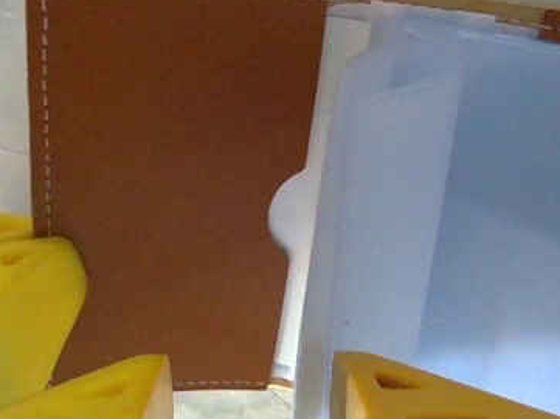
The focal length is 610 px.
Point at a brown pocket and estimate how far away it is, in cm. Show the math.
Position in the image: (168, 173)
Endpoints: (31, 166), (280, 185)
Size in pixels = √((280 − 31)² + (185 − 166)²) = 250 px
Actual size ≈ 5.3 cm
Depth = focal length × actual size ÷ size in pixels = 610 × 5.3 ÷ 250 = 12.9 cm
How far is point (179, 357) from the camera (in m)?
0.151
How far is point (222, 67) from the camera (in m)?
0.122
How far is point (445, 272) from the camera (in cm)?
13.0
